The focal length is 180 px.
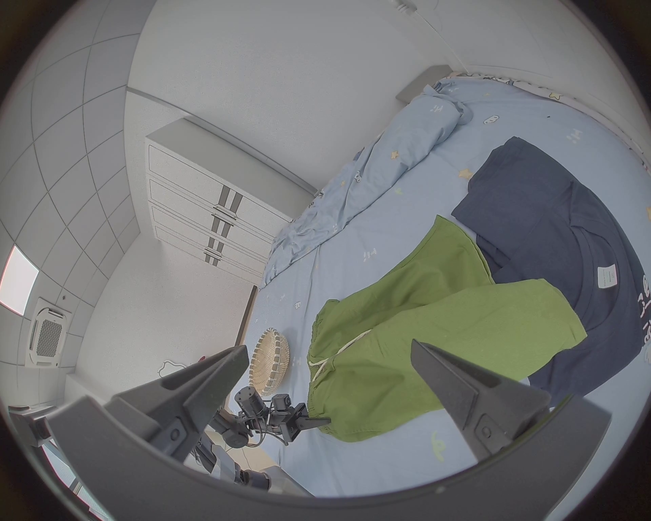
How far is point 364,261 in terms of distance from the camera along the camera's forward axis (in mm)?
514

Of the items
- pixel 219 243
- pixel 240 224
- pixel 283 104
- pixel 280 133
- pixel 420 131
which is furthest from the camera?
pixel 219 243

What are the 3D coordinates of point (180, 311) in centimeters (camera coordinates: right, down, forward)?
(-233.5, 82.5, 230.0)

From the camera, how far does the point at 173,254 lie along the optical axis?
7.091 feet

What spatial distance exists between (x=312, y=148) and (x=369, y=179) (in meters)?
1.097

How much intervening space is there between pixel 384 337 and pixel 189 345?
3428 mm

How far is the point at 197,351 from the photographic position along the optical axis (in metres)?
2.388

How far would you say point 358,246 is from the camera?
1.877 ft

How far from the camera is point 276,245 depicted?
52.06 inches

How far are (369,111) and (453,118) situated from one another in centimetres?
103.6

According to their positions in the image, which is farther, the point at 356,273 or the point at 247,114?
the point at 247,114

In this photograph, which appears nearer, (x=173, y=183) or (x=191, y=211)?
(x=173, y=183)

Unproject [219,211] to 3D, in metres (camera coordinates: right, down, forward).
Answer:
(-0.966, -0.455, 1.443)

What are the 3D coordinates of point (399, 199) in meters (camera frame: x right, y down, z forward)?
(0.231, -0.189, 0.500)

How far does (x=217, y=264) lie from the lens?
2.204 meters

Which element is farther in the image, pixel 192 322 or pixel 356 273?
pixel 192 322

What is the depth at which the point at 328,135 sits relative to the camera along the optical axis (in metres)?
1.301

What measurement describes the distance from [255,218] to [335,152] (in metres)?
0.925

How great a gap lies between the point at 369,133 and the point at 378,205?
1091 millimetres

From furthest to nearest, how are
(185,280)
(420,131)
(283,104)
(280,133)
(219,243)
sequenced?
1. (185,280)
2. (219,243)
3. (280,133)
4. (283,104)
5. (420,131)

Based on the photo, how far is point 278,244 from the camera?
1.309 meters

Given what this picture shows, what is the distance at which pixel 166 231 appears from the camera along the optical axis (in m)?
1.736

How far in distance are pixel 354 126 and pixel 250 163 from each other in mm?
979
